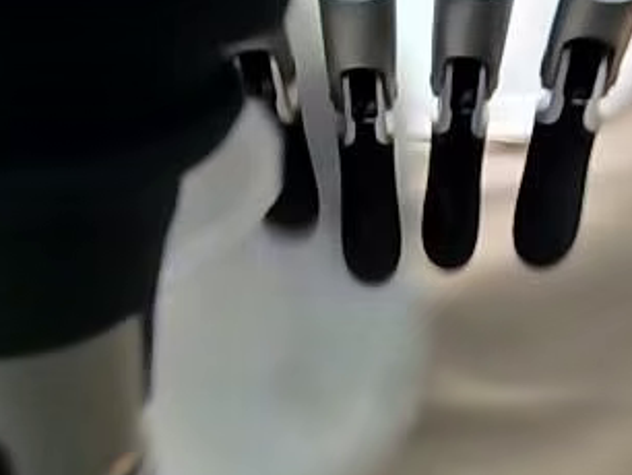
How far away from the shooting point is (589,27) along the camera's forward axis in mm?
120

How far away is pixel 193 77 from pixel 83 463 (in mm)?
74

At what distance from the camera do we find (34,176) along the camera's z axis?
68 mm

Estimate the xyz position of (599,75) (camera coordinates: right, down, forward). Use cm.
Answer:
(5.7, -3.3, 12.6)

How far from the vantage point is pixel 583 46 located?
0.405 feet

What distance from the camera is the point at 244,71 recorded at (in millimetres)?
162

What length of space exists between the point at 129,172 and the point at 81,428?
51 millimetres

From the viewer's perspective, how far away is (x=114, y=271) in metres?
0.082

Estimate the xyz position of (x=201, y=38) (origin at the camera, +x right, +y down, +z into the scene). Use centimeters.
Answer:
(-1.1, -2.0, 6.7)

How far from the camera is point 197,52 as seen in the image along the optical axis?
0.067 m

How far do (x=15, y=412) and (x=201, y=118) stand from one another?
0.169 feet

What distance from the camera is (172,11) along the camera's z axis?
2.46 inches

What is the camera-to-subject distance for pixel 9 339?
8.5 centimetres

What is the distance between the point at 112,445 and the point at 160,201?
0.187ft

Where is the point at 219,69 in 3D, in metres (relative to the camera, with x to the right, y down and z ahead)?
(-0.010, -0.018, 0.071)

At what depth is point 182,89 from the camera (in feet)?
0.226
